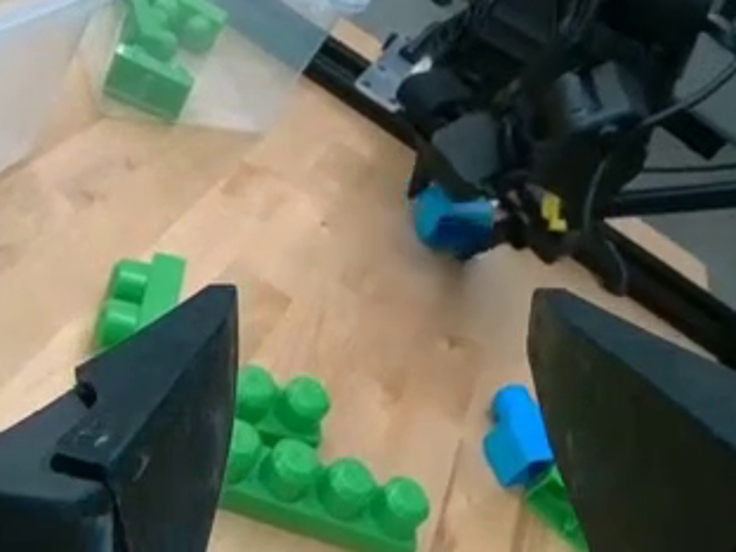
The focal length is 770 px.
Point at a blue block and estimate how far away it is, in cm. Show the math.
Position in the image: (520, 454)
Edge pixels: (498, 392), (528, 484)
Size in the image = sqrt((528 - 498)^2 + (484 - 392)^2) = 97 px
True size: about 6.0 cm
Depth = focal length * true size / size in the image = 770 * 6.0 / 97 = 47.6 cm
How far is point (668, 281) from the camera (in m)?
0.788
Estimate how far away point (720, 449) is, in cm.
6.3
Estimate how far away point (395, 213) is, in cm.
66.2
